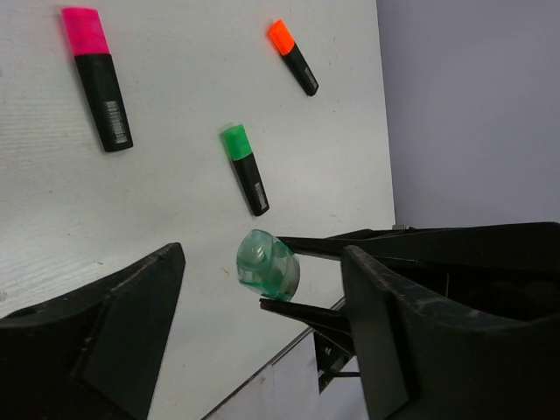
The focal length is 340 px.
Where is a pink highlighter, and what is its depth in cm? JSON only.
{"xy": [97, 78], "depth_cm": 25.9}
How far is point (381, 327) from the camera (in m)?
0.095
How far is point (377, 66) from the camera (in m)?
0.636
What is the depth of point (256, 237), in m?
0.164
